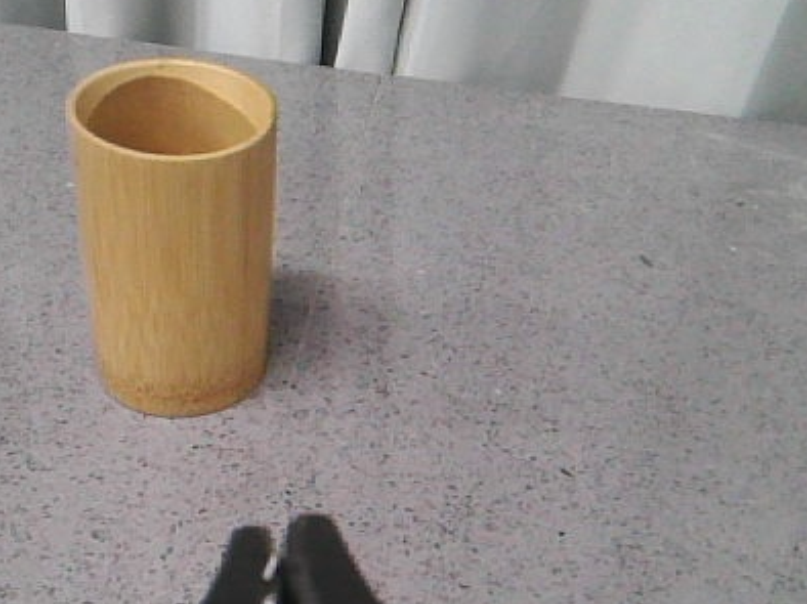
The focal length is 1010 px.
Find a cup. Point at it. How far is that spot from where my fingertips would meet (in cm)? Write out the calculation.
Where the fingertips would meet: pixel (301, 599), depth ≈ 11.7 cm
Cup: pixel (175, 160), depth ≈ 35.2 cm
Forward = object depth − fingertip depth = 35.2 − 11.7 = 23.5 cm
Right of the fingertips ≈ -3.8 cm
Down from the fingertips ≈ -8.8 cm
Total distance = √(forward² + right² + down²) = √(23.5² + (-3.8)² + (-8.8)²) = 25.4 cm
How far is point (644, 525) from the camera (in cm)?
39.9
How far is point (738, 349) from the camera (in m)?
0.488
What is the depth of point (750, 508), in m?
0.409
